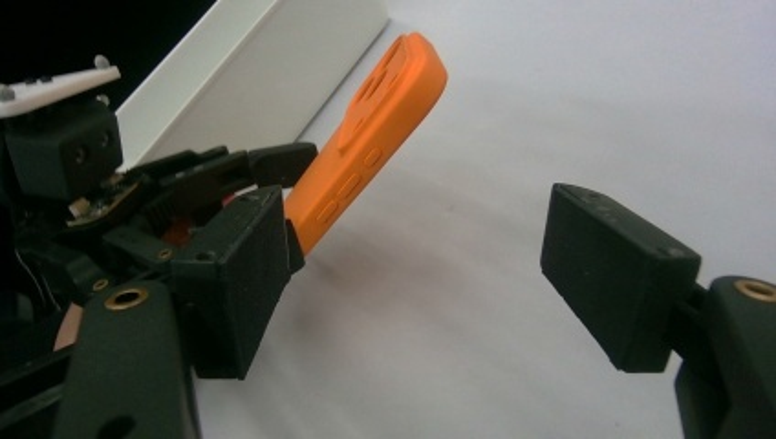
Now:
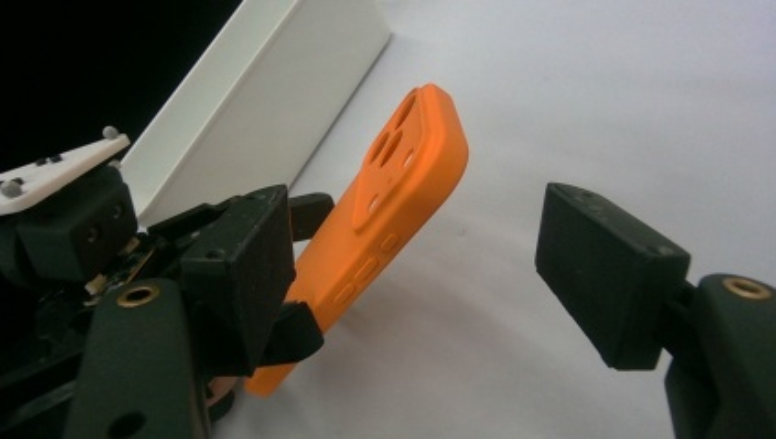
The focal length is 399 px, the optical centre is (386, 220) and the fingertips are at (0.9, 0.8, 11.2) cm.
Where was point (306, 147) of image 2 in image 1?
[305, 113]
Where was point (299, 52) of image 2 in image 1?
[301, 21]
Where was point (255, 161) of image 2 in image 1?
[254, 122]
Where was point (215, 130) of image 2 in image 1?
[218, 84]
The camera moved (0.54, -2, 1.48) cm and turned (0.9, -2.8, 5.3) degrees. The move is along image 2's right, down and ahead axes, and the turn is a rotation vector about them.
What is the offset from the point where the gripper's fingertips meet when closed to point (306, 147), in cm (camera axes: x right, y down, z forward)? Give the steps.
Same point in image 1: (305, 113)
Lens distortion: small
Corrected for the turn = (305, 113) rotated by (-0.9, 2.8, -5.3) degrees = (316, 128)
Parallax in y = 128 - 147 = -19 px
Pixels from centre = 128 - 220 = -92 px
Depth = (focal length × move down - pixels from centre × move ahead) / parallax = (399 × (-2) - (-92) × 1.48) / (-19) = (-798 - (-136.16)) / (-19) = -661.84 / (-19) = 34.8 cm
Right of the camera = (x - centre x) × depth / focal length = (306 - 386) × 34.8 / 399 = -7.0 cm
Down from the camera = (y - centre y) × depth / focal length = (147 - 220) × 34.8 / 399 = -6.4 cm
From the fingertips = (right, down, depth) - fingertips = (-7.0, -6.4, 34.8) - (0.9, 0.8, 11.2) = (-7.9, -7.2, 23.6) cm
Between the fingers? no
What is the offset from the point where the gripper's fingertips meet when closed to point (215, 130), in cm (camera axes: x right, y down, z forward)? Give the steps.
Same point in image 1: (218, 84)
Lens distortion: small
Corrected for the turn = (218, 84) rotated by (-0.9, 2.8, -5.3) degrees = (230, 108)
Parallax in y = 108 - 130 = -22 px
Pixels from centre = 108 - 220 = -112 px
Depth = (focal length × move down - pixels from centre × move ahead) / parallax = (399 × (-2) - (-112) × 1.48) / (-22) = (-798 - (-165.76)) / (-22) = -632.24 / (-22) = 28.7 cm
Right of the camera = (x - centre x) × depth / focal length = (215 - 386) × 28.7 / 399 = -12.3 cm
Down from the camera = (y - centre y) × depth / focal length = (130 - 220) × 28.7 / 399 = -6.5 cm
From the fingertips = (right, down, depth) - fingertips = (-12.3, -6.5, 28.7) - (0.9, 0.8, 11.2) = (-13.2, -7.3, 17.5) cm
Between the fingers? no
